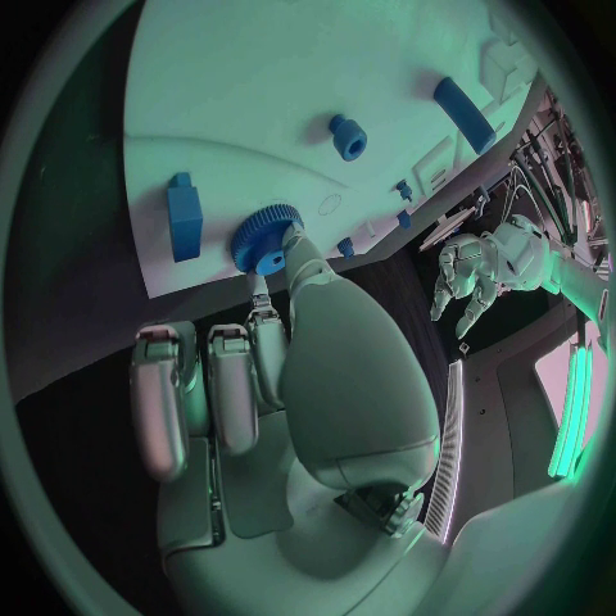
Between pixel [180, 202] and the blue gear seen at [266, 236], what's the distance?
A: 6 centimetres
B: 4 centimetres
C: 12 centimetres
A: 6 centimetres

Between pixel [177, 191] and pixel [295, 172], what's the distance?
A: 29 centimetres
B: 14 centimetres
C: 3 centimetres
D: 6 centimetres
D: 6 centimetres

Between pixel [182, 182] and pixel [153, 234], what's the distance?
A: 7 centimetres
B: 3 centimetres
B: 3 centimetres

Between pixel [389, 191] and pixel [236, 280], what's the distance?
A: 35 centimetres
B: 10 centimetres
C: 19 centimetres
C: 19 centimetres

